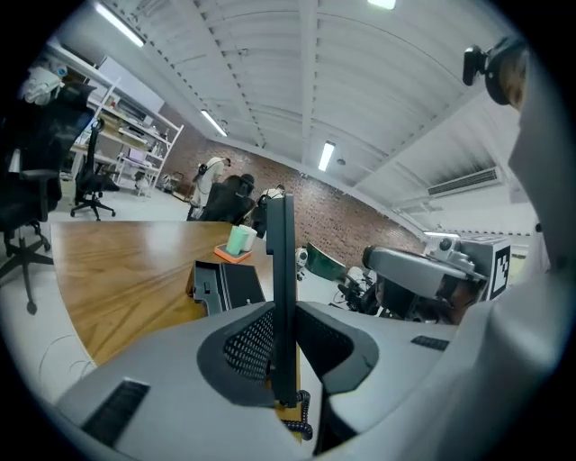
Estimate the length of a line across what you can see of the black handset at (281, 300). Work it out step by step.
Actual size ≈ 1.8 cm
Edges: (273, 301), (296, 300)
Size in pixels = √((296 − 273)² + (301 − 300)²) = 23 px
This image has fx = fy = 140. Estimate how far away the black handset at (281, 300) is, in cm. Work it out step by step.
Depth = focal length × actual size / size in pixels = 140 × 1.8 / 23 = 11.0 cm
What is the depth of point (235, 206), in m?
1.342
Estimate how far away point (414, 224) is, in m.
3.372
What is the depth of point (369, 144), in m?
2.078
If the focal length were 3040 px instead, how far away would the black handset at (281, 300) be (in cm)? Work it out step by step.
Depth = focal length × actual size / size in pixels = 3040 × 1.8 / 23 = 237.9 cm
